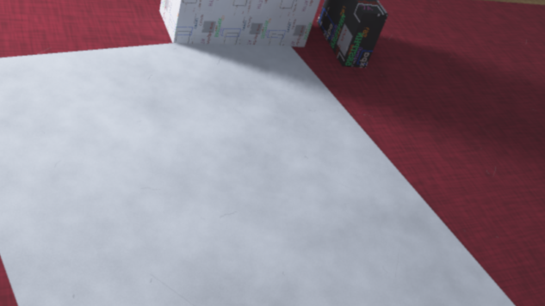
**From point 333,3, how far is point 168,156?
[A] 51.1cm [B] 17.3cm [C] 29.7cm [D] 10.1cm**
[C]

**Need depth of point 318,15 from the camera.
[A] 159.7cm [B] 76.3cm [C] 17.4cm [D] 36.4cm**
[B]

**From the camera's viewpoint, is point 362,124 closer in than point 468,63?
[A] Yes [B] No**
[A]

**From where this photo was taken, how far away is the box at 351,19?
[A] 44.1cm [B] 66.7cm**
[B]

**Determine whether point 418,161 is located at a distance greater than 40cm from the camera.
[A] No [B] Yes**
[B]

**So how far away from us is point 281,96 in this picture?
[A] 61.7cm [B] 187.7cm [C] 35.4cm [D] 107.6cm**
[A]

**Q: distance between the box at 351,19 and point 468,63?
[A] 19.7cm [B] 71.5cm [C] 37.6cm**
[A]

